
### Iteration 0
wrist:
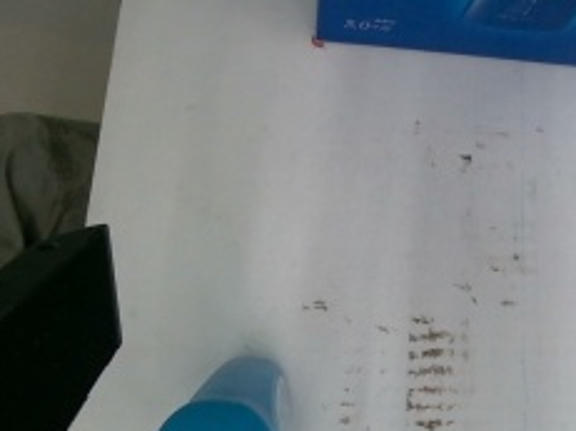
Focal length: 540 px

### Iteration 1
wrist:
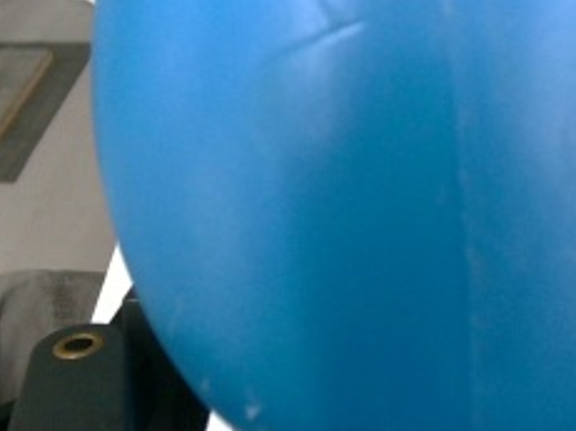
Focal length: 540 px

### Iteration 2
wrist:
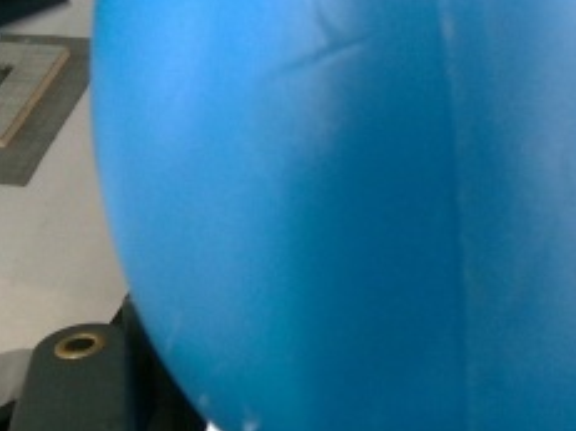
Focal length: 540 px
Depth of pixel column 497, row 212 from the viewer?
About 4.9 centimeters.
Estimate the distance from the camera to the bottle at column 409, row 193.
About 4.8 centimeters.
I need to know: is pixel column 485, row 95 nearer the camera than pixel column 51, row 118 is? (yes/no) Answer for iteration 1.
Yes.
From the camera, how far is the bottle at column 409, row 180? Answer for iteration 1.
About 4.9 centimeters.
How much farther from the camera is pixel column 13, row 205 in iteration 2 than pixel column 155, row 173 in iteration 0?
89.6 centimeters.
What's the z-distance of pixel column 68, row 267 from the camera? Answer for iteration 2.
About 116.3 centimeters.
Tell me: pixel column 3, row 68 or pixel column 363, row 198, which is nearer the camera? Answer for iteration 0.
Pixel column 363, row 198.
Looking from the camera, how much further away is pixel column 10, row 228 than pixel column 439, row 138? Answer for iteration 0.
About 8.6 centimeters.
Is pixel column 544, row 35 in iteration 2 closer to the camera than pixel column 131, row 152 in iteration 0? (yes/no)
Yes.
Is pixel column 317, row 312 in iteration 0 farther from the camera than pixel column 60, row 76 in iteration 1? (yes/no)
No.
